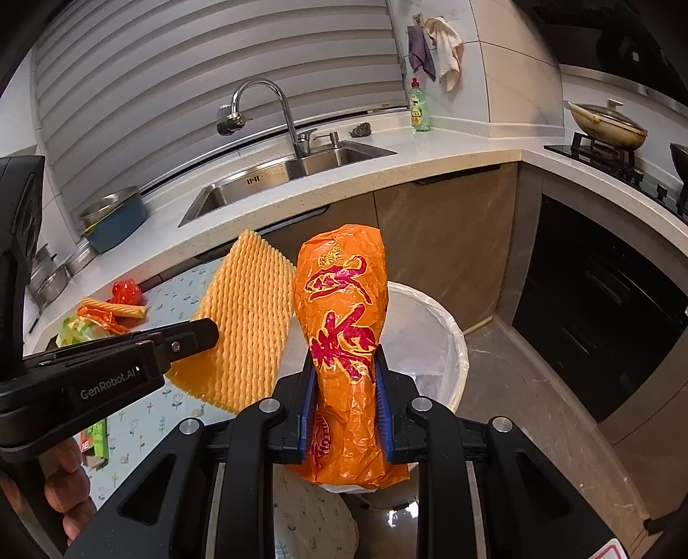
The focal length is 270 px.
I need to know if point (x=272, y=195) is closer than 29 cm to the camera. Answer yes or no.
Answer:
No.
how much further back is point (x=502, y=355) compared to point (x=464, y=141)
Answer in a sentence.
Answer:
It's 29.3 cm deeper.
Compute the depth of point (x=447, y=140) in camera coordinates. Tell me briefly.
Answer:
Roughly 68.9 cm.
